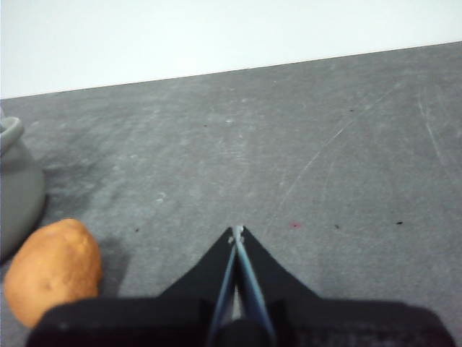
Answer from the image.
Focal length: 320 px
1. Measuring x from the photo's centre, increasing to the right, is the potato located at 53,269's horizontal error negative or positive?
negative
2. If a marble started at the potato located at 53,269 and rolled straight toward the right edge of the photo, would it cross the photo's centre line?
yes
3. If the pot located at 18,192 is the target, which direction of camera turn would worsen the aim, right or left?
right
